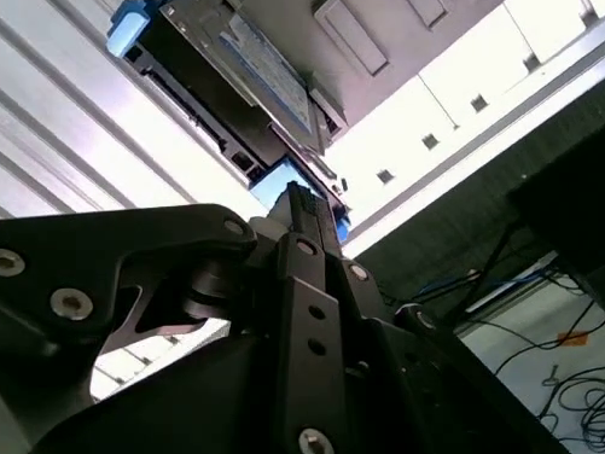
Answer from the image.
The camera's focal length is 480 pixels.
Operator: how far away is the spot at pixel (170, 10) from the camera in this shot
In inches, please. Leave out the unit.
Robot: 6.5
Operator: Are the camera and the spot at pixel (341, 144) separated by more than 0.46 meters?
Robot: No.
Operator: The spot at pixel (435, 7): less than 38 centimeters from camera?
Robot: Yes.
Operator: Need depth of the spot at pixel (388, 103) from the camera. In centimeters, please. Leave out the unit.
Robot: 33.4
